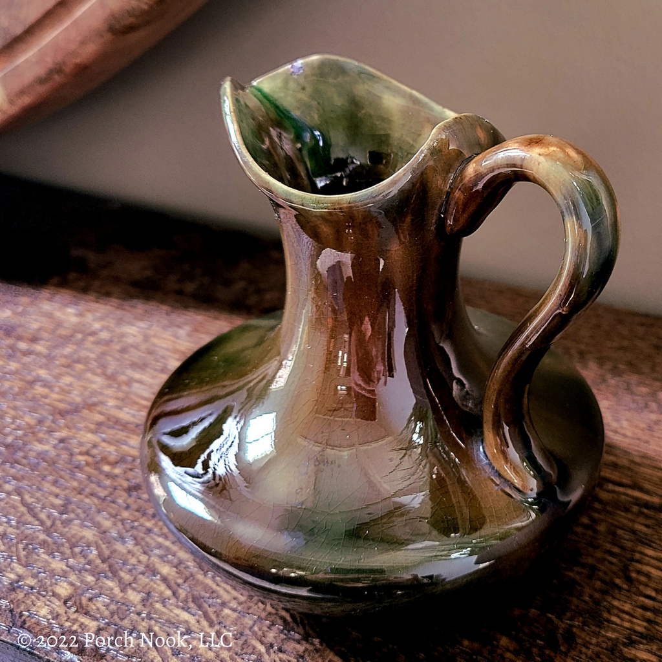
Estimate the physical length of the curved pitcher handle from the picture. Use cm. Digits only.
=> 8.0
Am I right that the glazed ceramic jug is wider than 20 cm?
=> No.
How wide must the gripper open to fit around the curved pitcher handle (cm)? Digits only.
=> 3.7
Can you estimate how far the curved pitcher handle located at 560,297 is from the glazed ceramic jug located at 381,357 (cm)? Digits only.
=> 4.9
